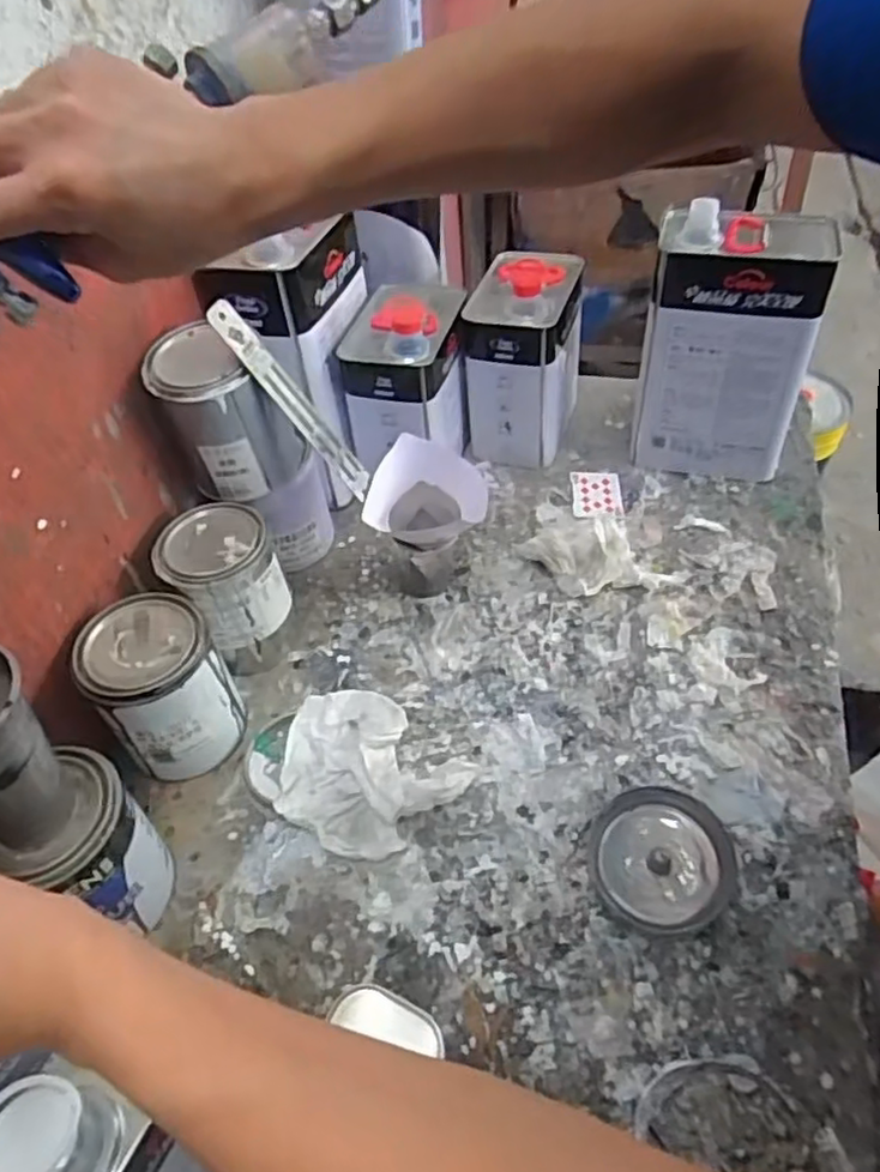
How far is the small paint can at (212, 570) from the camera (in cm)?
72.4
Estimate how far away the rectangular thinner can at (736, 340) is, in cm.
83.8
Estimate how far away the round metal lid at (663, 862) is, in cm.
57.8
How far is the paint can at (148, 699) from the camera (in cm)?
66.3
